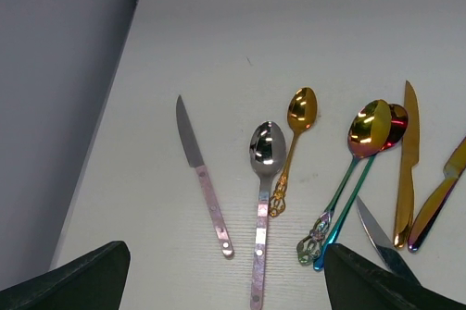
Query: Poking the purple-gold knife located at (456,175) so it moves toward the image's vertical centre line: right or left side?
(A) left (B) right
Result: (B)
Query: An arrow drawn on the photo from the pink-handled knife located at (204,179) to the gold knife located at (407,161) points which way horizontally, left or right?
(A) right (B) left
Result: (A)
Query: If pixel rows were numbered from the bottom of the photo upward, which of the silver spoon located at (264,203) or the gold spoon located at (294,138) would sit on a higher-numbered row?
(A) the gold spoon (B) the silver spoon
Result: (A)
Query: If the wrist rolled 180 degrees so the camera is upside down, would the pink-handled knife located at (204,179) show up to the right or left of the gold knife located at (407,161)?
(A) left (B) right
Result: (B)
